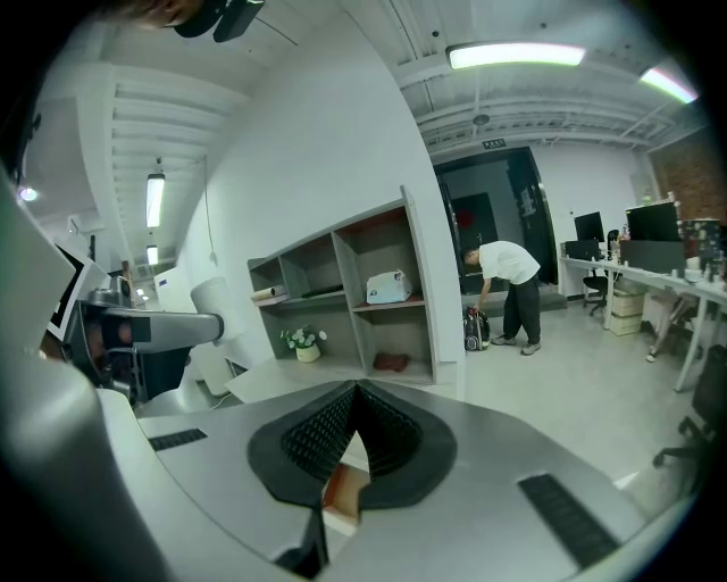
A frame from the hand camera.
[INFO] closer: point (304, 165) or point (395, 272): Point (395, 272)
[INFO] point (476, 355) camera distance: 1605 mm
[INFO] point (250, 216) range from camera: 939 mm
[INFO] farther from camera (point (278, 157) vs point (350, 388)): Point (278, 157)
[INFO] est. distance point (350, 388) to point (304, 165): 903 mm
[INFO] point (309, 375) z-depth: 702 mm
